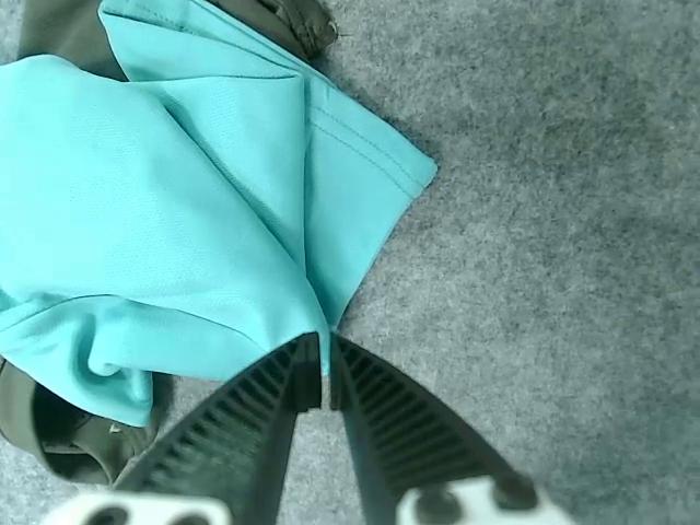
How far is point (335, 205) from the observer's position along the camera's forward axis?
0.188 metres

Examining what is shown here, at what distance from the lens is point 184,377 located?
0.701 ft

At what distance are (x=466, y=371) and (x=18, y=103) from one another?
0.607 feet

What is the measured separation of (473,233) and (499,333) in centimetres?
4.2

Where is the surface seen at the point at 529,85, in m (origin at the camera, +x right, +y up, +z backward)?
(0.068, 0.062, -0.180)

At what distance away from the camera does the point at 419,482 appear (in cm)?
7.9

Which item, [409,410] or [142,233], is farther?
[142,233]

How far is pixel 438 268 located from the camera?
0.197 meters

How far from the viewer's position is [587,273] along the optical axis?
0.625 ft

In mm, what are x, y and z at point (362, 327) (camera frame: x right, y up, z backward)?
(9, -28, -205)

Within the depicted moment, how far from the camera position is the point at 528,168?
18.6 cm

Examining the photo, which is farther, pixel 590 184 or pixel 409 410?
pixel 590 184

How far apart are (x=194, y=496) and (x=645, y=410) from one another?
0.191 metres

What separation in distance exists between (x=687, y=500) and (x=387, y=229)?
0.170 m

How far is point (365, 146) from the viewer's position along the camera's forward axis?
0.181 metres

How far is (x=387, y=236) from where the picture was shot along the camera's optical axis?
19.2cm

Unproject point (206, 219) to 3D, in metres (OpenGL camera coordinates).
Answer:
(-0.044, 0.013, -0.161)

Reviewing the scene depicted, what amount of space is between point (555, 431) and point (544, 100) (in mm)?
131

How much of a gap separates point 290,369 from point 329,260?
82mm

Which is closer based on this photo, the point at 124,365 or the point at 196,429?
the point at 196,429

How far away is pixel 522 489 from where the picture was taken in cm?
7.6
